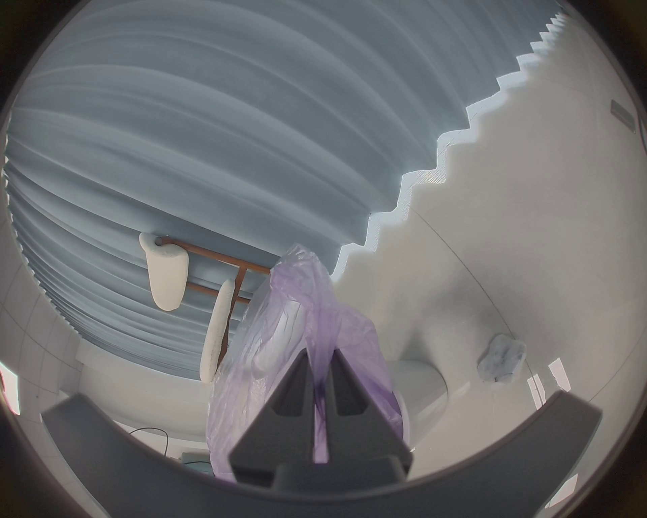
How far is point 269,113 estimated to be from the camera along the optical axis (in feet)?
1.04

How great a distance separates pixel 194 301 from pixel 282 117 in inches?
37.55

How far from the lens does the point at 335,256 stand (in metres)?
0.77

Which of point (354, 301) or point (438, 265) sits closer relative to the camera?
point (438, 265)

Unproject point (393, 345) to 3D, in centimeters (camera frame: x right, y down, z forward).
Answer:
(20.2, 24.4, 44.7)

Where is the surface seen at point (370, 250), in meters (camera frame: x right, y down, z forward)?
(0.181, -0.033, 0.648)

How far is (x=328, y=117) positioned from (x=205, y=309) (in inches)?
41.43

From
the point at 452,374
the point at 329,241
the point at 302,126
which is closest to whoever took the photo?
the point at 452,374

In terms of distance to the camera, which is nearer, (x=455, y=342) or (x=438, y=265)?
(x=455, y=342)

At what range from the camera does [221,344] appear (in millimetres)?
422

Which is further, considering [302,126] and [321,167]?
[321,167]

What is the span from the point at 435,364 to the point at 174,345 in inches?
74.85

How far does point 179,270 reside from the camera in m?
0.57

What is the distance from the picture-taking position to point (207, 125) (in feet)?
1.16

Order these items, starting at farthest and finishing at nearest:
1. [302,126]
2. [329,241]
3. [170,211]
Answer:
[329,241] → [170,211] → [302,126]

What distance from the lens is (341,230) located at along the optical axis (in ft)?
1.95

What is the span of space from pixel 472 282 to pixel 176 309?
1310 millimetres

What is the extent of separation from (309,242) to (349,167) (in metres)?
0.33

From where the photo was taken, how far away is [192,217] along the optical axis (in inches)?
18.59

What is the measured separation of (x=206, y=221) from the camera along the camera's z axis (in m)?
0.49

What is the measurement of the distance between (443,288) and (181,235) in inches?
33.20

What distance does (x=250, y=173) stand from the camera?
16.84 inches

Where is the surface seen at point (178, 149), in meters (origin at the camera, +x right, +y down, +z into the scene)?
(-0.374, -0.284, 0.322)
